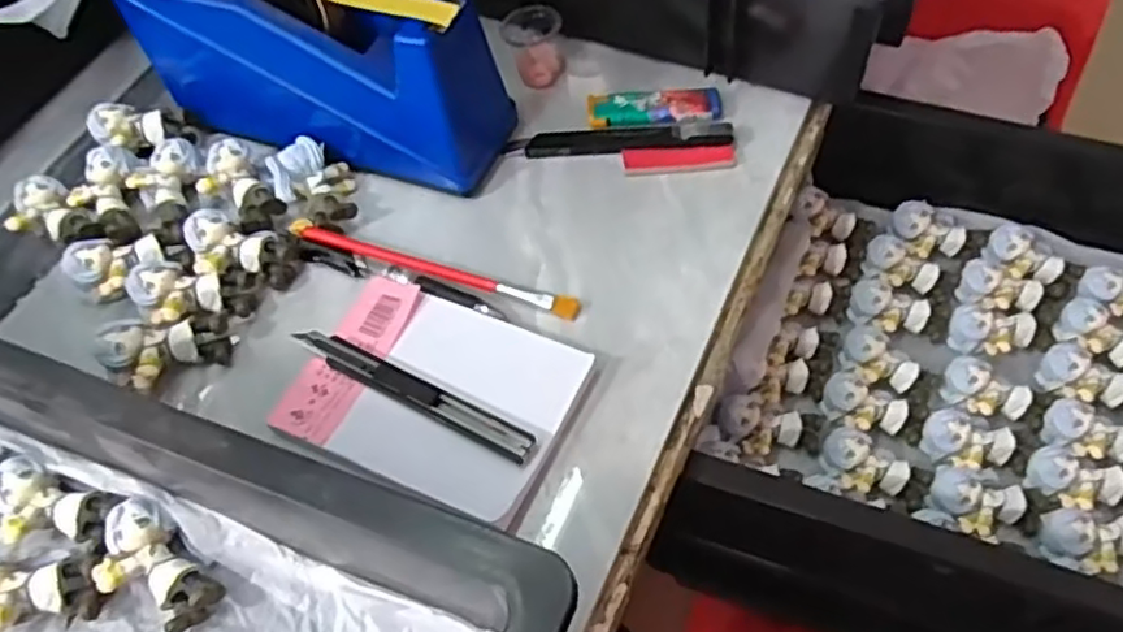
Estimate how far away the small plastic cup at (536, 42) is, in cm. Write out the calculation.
Endpoints: (533, 4), (533, 89)
Real size ≈ 5.3 cm
Apparent size = 89 − 4 = 85 px
Focal length ≈ 820 px
Distance from the camera = focal length × real size / apparent size = 820 × 5.3 / 85 = 51.1 cm
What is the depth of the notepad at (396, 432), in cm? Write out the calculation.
Endpoints: (309, 358), (547, 459)
Real size ≈ 12.6 cm
Apparent size = √((547 − 309)² + (459 − 358)²) = 259 px
Distance from the camera = focal length × real size / apparent size = 820 × 12.6 / 259 = 39.9 cm
